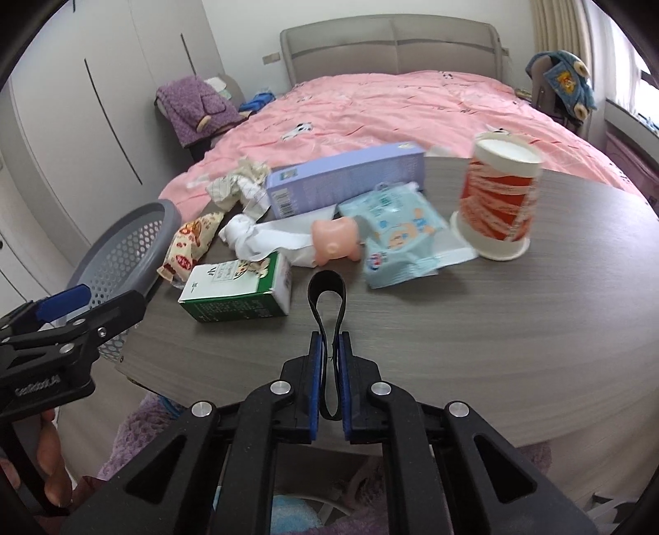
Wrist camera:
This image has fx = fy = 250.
> Which vertical line of a 3x3 composition grid lies closer to the red paper cup: right or left?
right
> If a hand at the photo's centre retreats from the snack wrapper, does it go left or right?
right
> Should the camera swing left or right to bring the red paper cup toward the centre of the view?
right
> Suppose a light puff of air blows the pink pig toy slightly toward the camera's left. Do the pink pig toy and the snack wrapper end up further apart or closer together?
closer together
